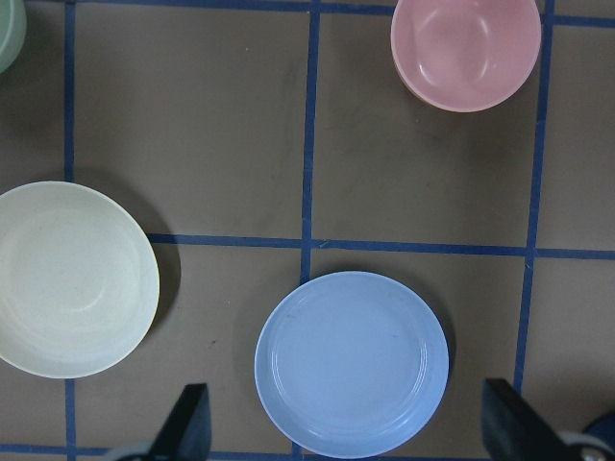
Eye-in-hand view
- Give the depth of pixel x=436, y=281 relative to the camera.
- ~47.5 cm
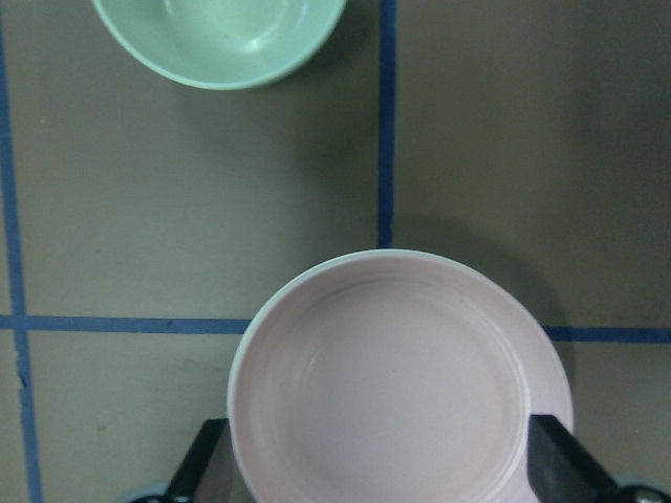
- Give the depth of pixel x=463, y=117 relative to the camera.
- ~31.9 cm
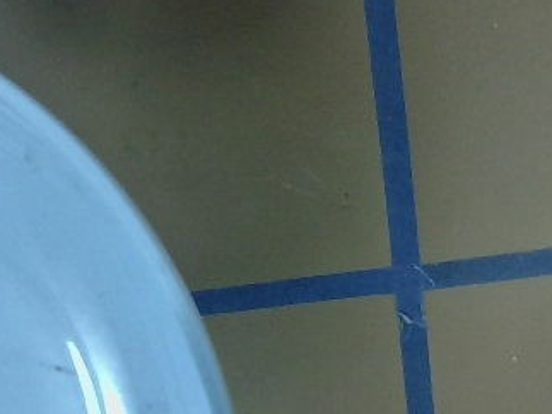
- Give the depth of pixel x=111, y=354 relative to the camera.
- ~16.9 cm
